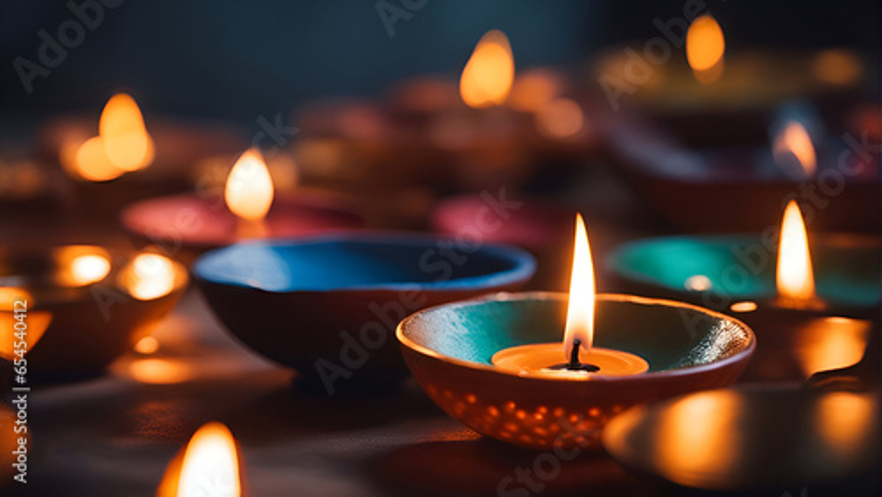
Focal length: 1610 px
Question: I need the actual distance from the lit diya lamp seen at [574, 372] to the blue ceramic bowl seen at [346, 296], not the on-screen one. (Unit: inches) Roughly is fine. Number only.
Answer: 3

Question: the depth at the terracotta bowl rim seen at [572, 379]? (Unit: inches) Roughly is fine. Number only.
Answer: 14

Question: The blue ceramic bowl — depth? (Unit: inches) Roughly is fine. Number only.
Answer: 17

